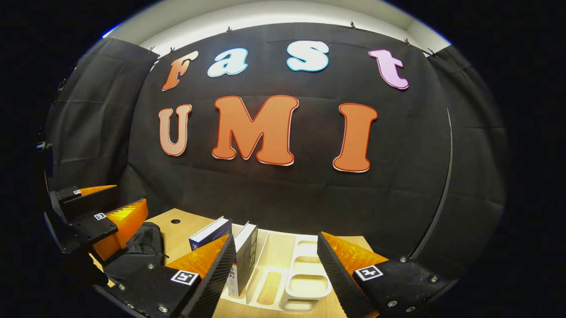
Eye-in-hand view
Report the depth value at the blue book at pixel (209, 233). Tell me briefly. 28.6 cm or so.
Report the depth value at point (157, 253). Tell me briefly. 30.6 cm or so.
Report the depth value at point (370, 129). Tell me briefly. 52.0 cm or so.
Report the depth value at the bookshelf at pixel (299, 286). Tell me briefly. 21.9 cm or so.
